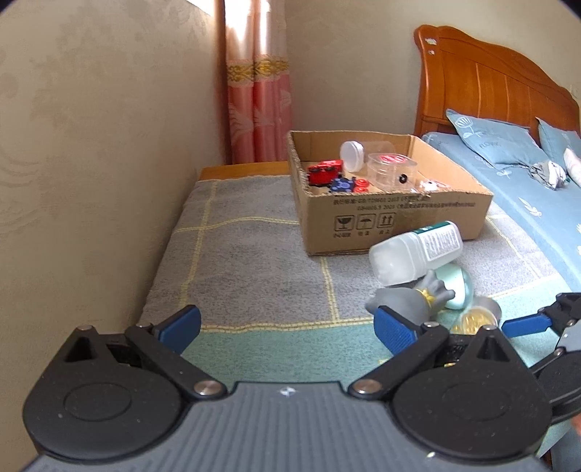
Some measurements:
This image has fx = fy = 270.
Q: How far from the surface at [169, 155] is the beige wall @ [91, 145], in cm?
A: 18.5
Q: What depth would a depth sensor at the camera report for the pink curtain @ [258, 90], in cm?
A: 64.5
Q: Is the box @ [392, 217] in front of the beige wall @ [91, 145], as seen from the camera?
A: No
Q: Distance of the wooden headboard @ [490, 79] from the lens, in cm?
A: 98.9
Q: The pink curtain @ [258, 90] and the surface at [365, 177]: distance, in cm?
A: 42.6
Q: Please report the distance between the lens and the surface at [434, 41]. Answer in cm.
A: 93.7
